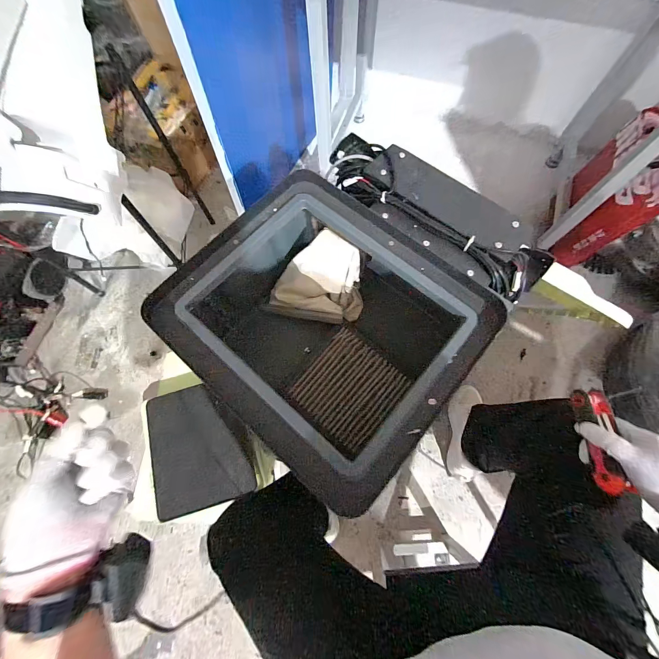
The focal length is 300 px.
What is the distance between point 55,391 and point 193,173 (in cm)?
90.9

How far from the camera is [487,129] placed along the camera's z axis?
1.34 m

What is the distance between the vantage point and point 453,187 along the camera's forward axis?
0.49 metres

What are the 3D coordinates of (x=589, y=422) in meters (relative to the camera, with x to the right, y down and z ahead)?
(0.333, 0.120, 0.381)

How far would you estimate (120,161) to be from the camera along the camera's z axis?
2.208 ft

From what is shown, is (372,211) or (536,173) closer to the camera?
(372,211)

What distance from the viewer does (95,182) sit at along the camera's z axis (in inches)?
24.73

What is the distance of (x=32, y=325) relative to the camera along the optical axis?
0.99 m

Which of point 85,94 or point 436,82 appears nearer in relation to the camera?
point 85,94

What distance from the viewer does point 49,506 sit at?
0.26 m

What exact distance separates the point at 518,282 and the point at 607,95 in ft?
3.83

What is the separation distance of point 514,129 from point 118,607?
181.0 centimetres

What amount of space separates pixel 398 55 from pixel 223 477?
1684mm

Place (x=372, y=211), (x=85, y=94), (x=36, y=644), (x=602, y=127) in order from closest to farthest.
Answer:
1. (x=36, y=644)
2. (x=372, y=211)
3. (x=85, y=94)
4. (x=602, y=127)

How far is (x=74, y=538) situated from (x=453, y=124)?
5.821ft

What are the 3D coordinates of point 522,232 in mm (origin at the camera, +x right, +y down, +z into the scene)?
(791, -398, 1221)

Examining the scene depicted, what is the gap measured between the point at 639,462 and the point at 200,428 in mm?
921

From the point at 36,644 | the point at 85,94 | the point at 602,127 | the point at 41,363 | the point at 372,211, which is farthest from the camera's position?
the point at 602,127

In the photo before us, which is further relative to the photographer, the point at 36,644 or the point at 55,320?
the point at 55,320

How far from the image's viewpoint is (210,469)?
2.753ft

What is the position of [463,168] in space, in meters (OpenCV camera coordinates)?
(0.580, -0.696, 1.288)

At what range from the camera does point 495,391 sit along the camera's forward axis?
963mm

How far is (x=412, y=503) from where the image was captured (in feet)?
2.83
